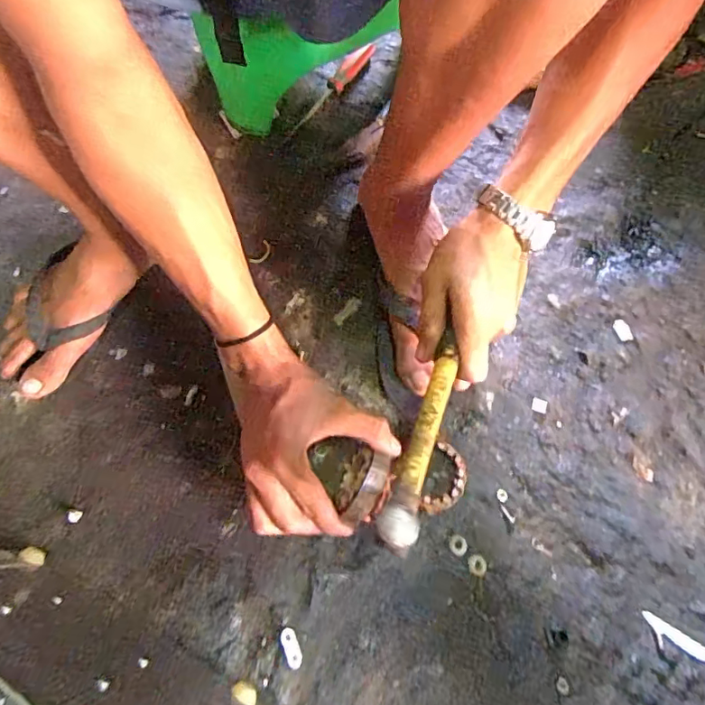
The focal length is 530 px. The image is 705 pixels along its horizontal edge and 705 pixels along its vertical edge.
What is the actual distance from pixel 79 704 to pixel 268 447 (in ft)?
0.766

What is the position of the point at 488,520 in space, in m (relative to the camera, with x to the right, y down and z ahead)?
(0.115, 0.134, 0.487)

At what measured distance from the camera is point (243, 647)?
1.509ft

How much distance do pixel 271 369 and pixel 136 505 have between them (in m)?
0.184

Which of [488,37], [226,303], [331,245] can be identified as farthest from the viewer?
[331,245]

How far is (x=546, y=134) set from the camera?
0.370 meters

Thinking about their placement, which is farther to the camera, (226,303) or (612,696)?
(612,696)

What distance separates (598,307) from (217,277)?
1.240ft

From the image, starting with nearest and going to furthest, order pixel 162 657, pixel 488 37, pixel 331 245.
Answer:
pixel 488 37 → pixel 162 657 → pixel 331 245

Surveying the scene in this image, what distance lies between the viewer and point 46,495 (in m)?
0.491

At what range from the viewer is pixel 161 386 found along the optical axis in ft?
1.713

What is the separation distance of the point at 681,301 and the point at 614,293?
0.061m

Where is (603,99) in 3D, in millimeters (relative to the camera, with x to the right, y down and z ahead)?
(180, -183, 356)

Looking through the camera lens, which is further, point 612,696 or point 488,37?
point 612,696

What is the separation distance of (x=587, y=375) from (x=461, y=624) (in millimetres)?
239

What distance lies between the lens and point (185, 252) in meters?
0.373

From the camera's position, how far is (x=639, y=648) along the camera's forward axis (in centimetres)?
46.1

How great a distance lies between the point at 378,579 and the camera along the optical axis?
1.553ft

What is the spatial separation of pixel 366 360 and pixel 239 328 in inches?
5.88

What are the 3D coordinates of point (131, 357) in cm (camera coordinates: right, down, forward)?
(-22.2, -0.1, 53.1)

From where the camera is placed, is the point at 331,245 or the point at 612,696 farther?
the point at 331,245

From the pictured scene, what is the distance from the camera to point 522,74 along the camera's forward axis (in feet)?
0.913

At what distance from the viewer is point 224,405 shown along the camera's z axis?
0.515 meters
